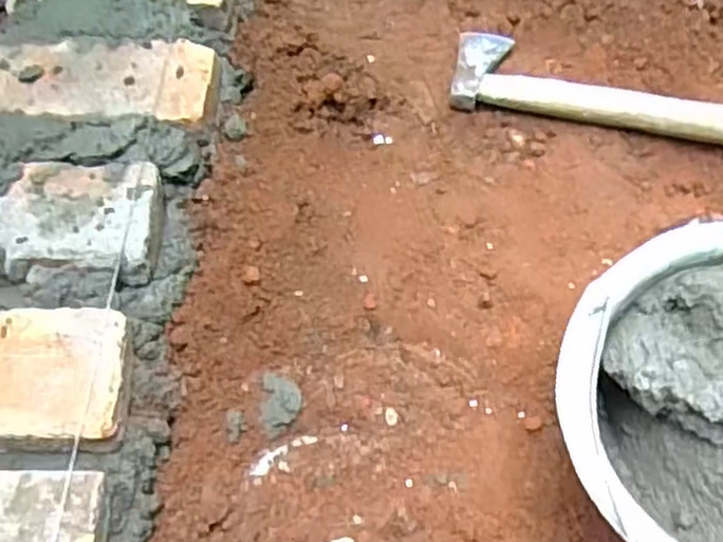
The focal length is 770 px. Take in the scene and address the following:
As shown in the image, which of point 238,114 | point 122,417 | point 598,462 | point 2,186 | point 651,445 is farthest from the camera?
point 238,114

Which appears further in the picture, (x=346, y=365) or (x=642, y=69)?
(x=642, y=69)

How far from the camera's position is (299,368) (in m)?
0.675

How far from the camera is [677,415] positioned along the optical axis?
0.517m

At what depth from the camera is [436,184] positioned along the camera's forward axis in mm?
762

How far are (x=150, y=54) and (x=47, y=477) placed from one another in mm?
422

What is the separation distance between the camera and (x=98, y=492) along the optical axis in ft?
1.884

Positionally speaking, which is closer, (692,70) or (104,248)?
(104,248)

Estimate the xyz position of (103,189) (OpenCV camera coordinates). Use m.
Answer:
(-0.231, -0.073, 0.704)

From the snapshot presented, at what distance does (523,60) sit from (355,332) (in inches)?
14.25

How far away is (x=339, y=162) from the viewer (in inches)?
29.62

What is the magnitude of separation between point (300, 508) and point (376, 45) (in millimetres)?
505

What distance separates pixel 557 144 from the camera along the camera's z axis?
2.556ft

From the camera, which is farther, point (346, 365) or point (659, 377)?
point (346, 365)

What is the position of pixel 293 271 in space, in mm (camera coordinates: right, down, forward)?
(-60, 0, 688)

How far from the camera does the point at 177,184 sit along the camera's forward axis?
2.433 feet

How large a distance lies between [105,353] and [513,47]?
0.516 metres

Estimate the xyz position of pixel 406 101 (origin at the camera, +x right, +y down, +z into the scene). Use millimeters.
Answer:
(47, -175, 798)

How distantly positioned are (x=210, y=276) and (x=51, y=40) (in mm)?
315

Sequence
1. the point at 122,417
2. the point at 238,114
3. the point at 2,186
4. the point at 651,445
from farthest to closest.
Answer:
the point at 238,114 → the point at 2,186 → the point at 122,417 → the point at 651,445

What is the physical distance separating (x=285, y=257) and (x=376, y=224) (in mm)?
93

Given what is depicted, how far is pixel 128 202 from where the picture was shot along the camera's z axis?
0.694 m

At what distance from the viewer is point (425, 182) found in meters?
0.762
